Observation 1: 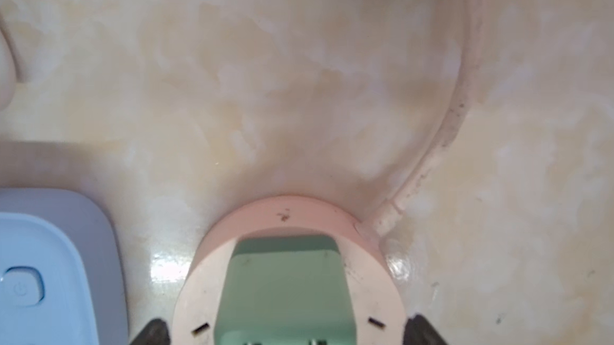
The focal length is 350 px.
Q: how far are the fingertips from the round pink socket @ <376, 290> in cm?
6.4
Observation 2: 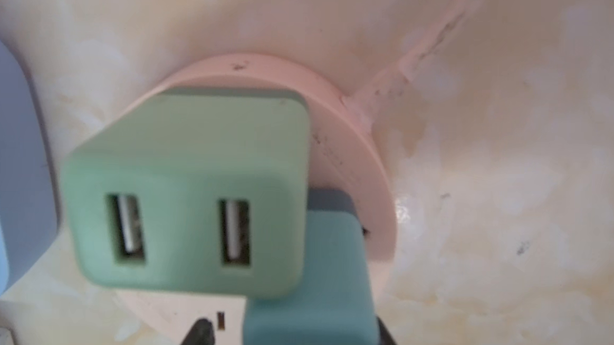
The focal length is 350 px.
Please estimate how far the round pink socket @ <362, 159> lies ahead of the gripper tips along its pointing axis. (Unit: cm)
2.6
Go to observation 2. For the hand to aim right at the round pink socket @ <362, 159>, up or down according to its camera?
up
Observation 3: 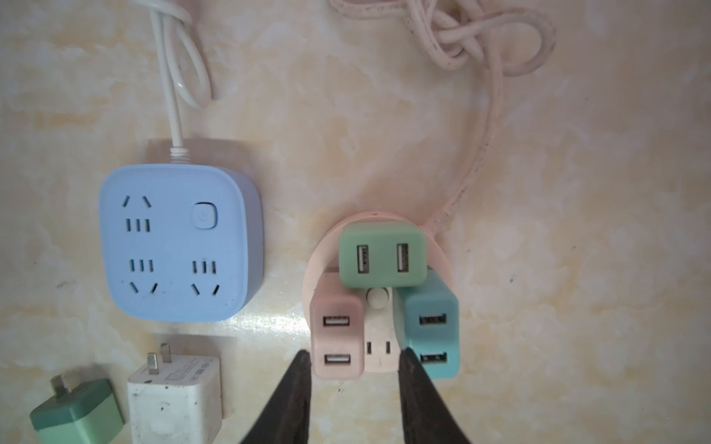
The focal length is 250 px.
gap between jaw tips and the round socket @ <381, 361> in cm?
8.1
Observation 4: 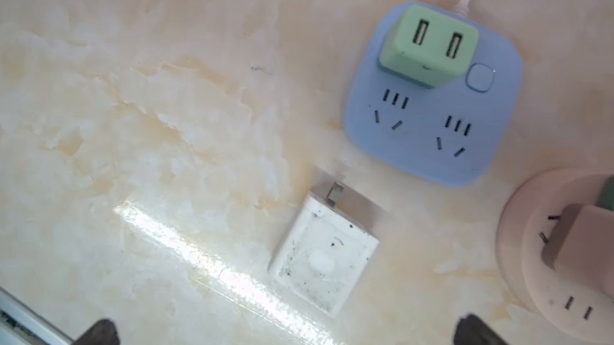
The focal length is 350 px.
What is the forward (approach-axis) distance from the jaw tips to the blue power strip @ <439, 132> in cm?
14.0
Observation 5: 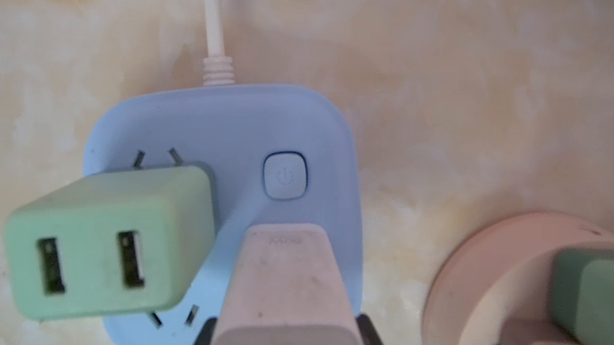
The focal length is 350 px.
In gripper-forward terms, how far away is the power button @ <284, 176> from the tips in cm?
4.3
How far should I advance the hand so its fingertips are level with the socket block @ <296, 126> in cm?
4.9
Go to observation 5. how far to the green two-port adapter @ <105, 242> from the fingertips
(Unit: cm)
5.1
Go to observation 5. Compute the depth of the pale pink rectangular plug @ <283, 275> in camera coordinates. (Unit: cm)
9.0
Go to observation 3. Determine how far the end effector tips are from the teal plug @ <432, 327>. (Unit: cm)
4.4
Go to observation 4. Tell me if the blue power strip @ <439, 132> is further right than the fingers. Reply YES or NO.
YES
